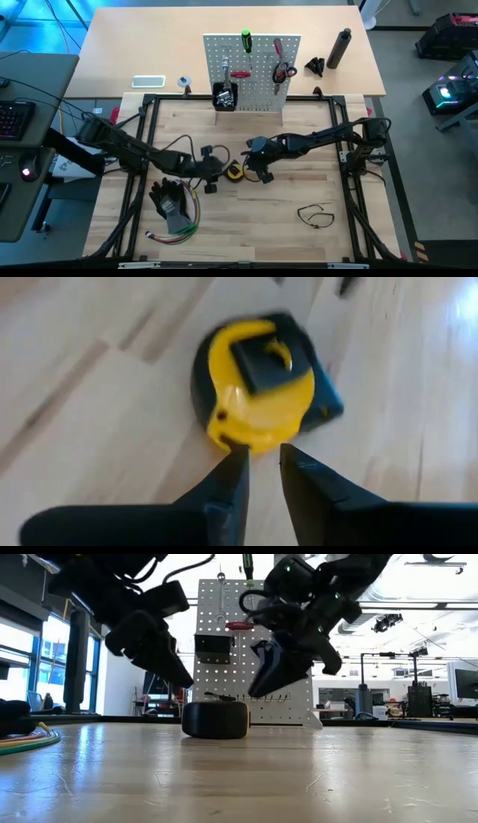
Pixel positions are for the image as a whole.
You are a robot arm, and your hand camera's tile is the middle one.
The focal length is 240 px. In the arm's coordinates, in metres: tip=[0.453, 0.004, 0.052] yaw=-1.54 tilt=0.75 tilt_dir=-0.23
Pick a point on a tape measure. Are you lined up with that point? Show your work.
Tape measure: pixel (257, 381)
Going straight down, the gripper lands at: (239, 470)
Offset right in the image ~ -0.004 m
Offset up in the image ~ 0.036 m
Image right, in the arm's axes = (cos(yaw), sin(yaw)) = (cos(-1.54), sin(-1.54)) = (0.031, -1.000)
Image up, in the arm's axes = (-sin(yaw), cos(yaw)) = (1.000, 0.031)
Move = offset right * image right + offset up * image up = -0.004 * (0.031, -1.000) + 0.036 * (1.000, 0.031) = (0.036, 0.005) m
Target = tip + move = (0.453, 0.004) + (0.036, 0.005) = (0.489, 0.009) m
Distance to move = sqrt(0.036**2 + 0.005**2) = 0.036 m
Lined up (within 0.02 m)? 0.036 >= 0.02, so no
